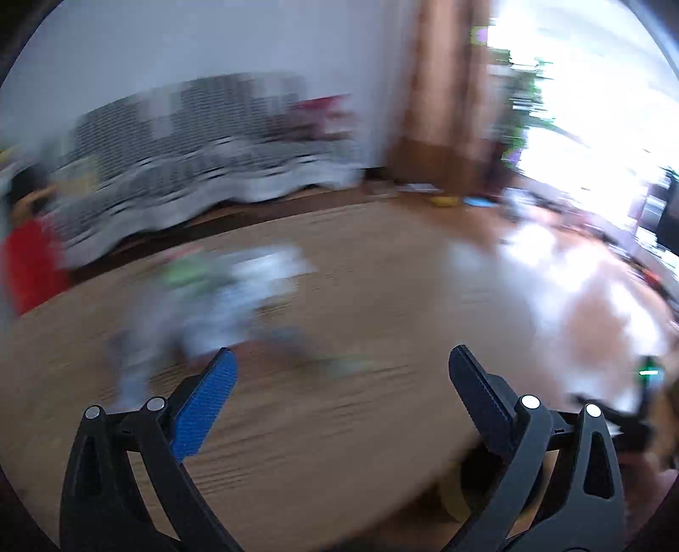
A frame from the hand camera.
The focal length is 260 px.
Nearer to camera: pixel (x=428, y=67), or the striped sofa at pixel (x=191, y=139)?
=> the striped sofa at pixel (x=191, y=139)
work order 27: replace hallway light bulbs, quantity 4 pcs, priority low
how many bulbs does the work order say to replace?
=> 4 pcs
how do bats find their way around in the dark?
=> most bats use echolocation, making high-pitched sounds and listening for the echoes.
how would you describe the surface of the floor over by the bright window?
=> shiny and reflective
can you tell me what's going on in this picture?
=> it's a blurry view from a gripper over a wooden table with some plastic bags on it, in a room with a covered sofa, a brown curtain and a bright window.
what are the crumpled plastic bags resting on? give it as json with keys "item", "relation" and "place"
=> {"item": "plastic bags", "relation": "on", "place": "table"}
